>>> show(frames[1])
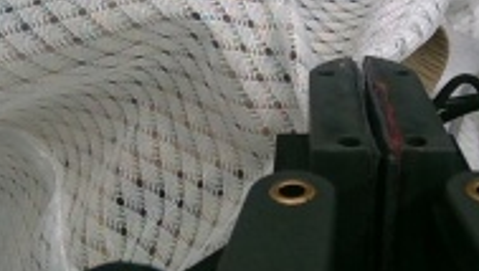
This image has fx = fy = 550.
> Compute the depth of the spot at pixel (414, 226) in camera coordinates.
8.2 centimeters
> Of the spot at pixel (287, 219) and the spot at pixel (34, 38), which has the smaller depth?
The spot at pixel (287, 219)
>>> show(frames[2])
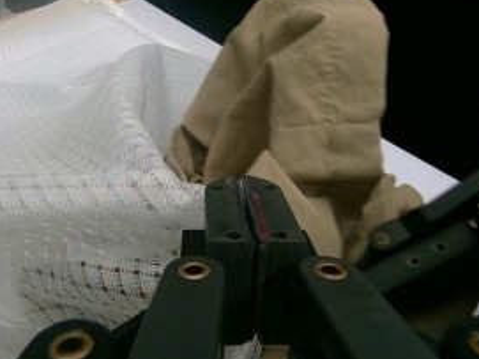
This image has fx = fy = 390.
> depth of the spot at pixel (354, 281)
7.3 centimeters
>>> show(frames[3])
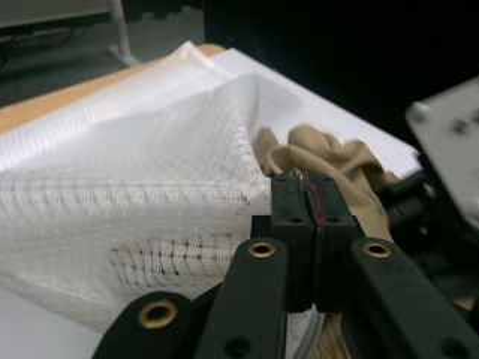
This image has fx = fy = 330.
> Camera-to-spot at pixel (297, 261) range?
7.6 centimeters
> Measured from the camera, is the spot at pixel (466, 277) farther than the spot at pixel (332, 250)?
Yep
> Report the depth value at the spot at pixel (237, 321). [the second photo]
8.4 centimeters
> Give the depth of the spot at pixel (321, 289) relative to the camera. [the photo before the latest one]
7.0 centimeters
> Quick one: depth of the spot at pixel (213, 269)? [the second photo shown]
7.4 centimeters
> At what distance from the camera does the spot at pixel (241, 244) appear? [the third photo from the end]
6.5 centimeters
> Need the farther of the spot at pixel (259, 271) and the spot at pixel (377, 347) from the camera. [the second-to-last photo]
The spot at pixel (259, 271)
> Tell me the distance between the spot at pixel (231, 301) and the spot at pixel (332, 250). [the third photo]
3.0 centimeters
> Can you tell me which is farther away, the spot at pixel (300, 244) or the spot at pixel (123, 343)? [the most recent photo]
The spot at pixel (300, 244)
